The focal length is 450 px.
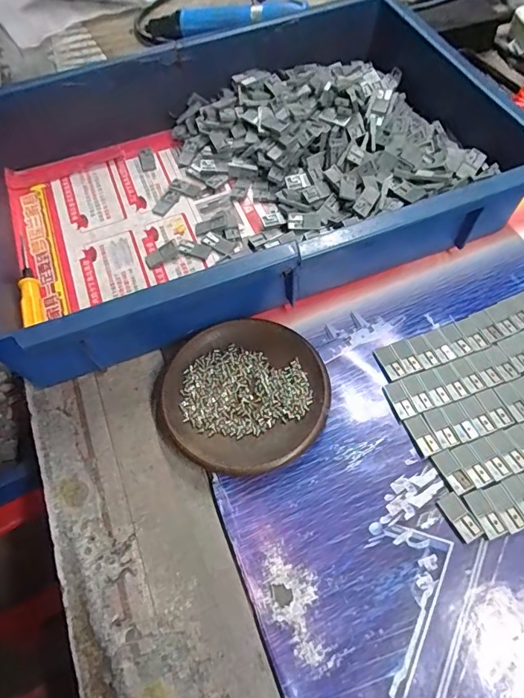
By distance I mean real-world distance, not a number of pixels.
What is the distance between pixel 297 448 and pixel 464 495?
10.8cm

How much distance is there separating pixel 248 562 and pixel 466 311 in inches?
9.58

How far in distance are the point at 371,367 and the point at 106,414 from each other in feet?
0.643

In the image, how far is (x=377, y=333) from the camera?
34.1 centimetres

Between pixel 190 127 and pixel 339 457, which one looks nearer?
pixel 339 457

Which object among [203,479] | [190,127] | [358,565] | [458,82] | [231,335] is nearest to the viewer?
[358,565]

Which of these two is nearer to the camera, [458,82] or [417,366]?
[417,366]

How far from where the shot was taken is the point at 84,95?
1.399ft

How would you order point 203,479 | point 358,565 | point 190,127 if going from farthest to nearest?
point 190,127 → point 203,479 → point 358,565

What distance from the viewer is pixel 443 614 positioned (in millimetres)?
246

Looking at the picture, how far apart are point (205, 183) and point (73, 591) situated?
34.7cm

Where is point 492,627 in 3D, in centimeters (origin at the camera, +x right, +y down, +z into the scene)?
(12.7, 15.4, 24.1)

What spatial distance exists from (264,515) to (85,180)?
0.363 metres

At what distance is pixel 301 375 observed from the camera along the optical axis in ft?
1.039

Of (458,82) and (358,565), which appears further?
(458,82)

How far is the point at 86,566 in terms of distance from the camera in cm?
27.3

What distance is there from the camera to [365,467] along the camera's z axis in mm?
290

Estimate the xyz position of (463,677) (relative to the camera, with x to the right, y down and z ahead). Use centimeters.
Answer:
(10.7, 17.4, 23.0)

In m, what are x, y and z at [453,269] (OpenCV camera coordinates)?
(0.158, -0.065, 0.365)

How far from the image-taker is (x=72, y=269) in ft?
1.272

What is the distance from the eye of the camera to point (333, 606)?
0.250 m

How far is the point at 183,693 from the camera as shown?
0.778ft

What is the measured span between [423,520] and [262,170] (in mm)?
322
